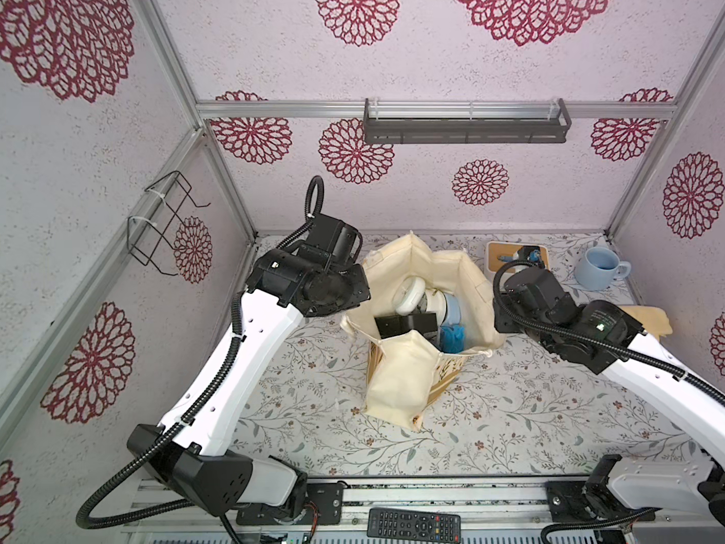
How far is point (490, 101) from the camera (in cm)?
94.0
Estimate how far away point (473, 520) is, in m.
0.746
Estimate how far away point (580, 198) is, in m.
1.178
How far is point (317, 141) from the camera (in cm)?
103.1
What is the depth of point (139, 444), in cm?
39.3
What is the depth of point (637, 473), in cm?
60.1
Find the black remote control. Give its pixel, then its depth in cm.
(438, 527), 71.9 cm
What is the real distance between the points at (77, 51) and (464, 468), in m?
1.032
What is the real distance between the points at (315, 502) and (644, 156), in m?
1.177
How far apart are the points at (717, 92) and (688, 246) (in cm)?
35.2
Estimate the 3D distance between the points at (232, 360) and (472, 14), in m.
0.808
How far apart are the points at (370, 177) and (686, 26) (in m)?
0.815
